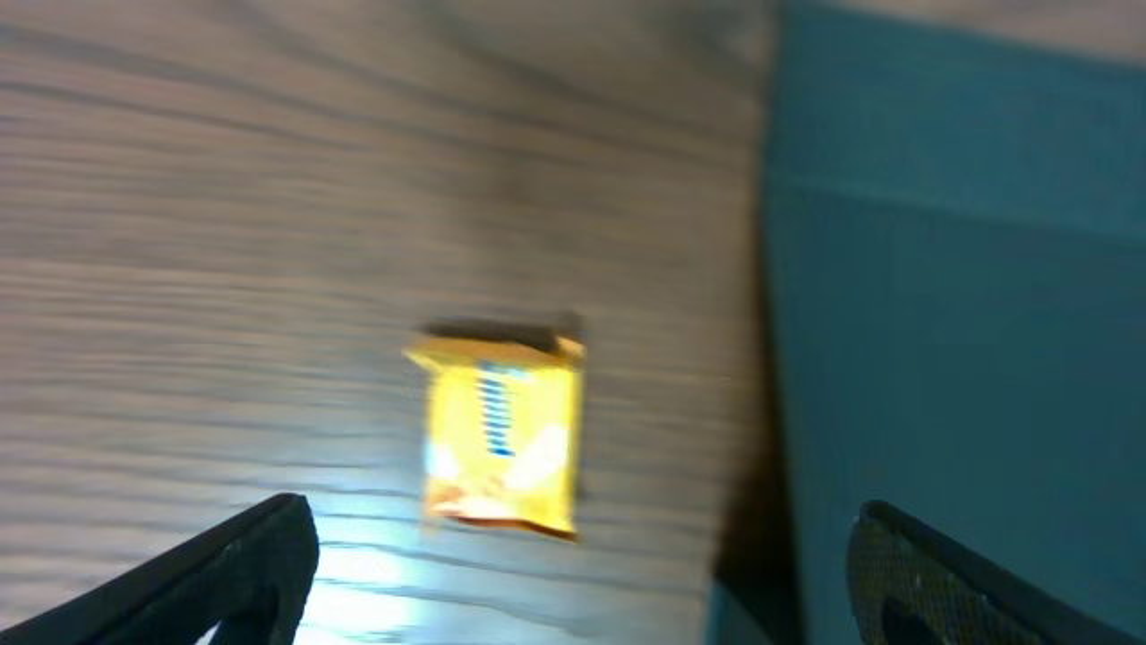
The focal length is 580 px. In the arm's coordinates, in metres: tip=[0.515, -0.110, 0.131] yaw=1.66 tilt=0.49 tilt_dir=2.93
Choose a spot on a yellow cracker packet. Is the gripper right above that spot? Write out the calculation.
Yellow cracker packet: pixel (504, 412)
Spot straight below the gripper: (525, 422)
Gap right in the image ≈ -0.008 m
Gap up in the image ≈ 0.004 m
Image right, in the arm's axes = (cos(yaw), sin(yaw)) = (cos(1.66), sin(1.66)) = (-0.089, 0.996)
Image up, in the arm's axes = (-sin(yaw), cos(yaw)) = (-0.996, -0.089)
Move = gap right · image right + gap up · image up = -0.008 · (-0.089, 0.996) + 0.004 · (-0.996, -0.089) = (-0.003, -0.008) m
New position = tip + move = (0.515, -0.110) + (-0.003, -0.008) = (0.512, -0.118) m
Length of the move = √((-0.003)² + (-0.008)²) = 0.009 m
Lined up (within 0.02 m)? 0.009 < 0.02, so yes
